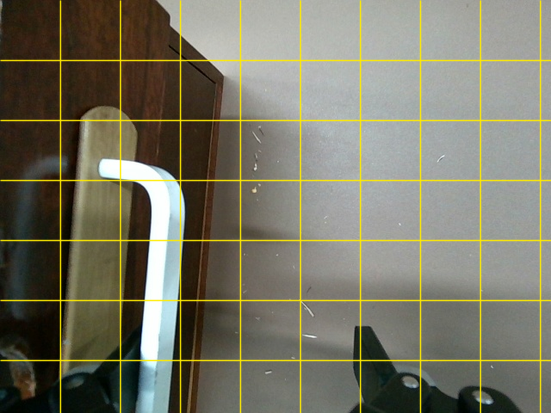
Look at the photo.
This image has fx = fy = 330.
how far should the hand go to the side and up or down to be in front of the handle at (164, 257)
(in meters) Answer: Left 0.029 metres and up 0.050 metres.
